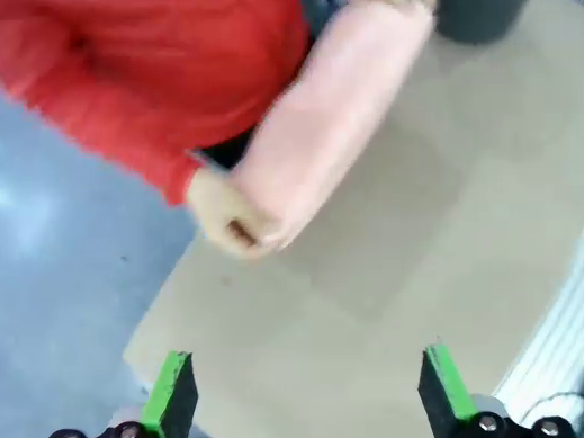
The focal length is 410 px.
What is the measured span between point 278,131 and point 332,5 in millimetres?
1523

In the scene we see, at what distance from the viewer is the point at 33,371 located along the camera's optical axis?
178.9 centimetres

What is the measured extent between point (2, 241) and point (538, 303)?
8.387 ft

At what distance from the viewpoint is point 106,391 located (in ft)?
5.502

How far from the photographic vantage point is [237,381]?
68.2 centimetres

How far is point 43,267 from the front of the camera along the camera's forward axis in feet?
6.186

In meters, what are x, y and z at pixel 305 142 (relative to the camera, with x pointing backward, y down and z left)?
(-0.542, -0.103, -0.018)

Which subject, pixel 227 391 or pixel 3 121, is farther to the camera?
pixel 3 121

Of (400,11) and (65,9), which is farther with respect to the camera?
(400,11)

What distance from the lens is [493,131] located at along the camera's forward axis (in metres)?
0.670

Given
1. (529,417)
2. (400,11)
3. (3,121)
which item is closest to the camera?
(400,11)

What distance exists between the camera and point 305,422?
2.107 feet

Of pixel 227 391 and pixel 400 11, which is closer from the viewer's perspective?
pixel 400 11

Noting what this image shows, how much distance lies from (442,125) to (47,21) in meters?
0.646

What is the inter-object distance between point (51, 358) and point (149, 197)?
1.001 meters

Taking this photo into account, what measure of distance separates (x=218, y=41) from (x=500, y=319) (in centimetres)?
62.2

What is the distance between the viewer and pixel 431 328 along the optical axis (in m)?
0.631

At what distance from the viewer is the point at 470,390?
0.594 meters

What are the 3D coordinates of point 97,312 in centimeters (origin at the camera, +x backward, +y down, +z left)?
(-175.8, 43.0, 92.9)

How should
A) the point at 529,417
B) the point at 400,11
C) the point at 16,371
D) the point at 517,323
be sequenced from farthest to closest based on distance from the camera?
the point at 16,371, the point at 529,417, the point at 517,323, the point at 400,11

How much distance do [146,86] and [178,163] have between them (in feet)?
0.622

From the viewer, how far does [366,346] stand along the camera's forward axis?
25.52 inches

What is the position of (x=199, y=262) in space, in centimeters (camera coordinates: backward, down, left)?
(-74.0, 8.0, 17.1)
